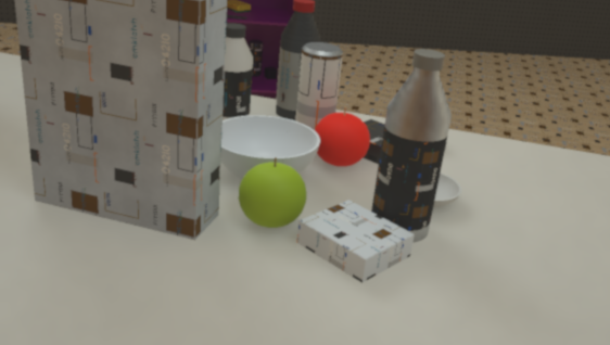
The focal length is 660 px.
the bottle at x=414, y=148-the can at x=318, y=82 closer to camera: bottle
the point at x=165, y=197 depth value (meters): 0.65
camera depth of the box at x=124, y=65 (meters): 0.61
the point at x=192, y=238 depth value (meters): 0.66
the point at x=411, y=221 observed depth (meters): 0.68
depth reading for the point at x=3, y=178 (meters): 0.74
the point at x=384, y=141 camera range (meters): 0.67
